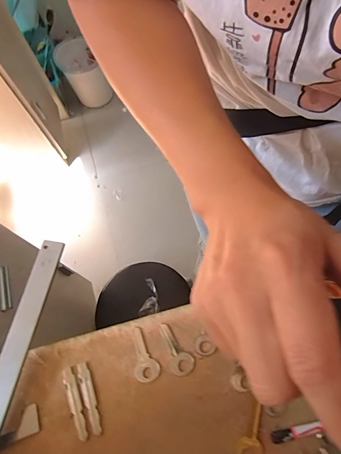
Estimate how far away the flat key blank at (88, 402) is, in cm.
23.5
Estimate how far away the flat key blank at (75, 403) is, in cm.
23.2
